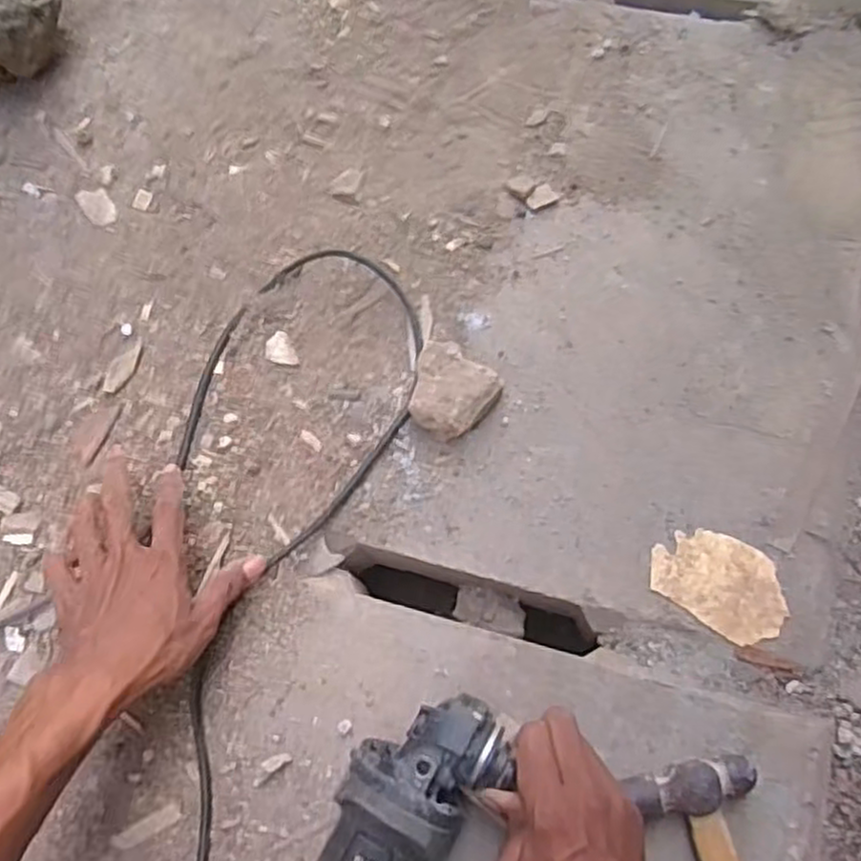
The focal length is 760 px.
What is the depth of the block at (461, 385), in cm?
58.5
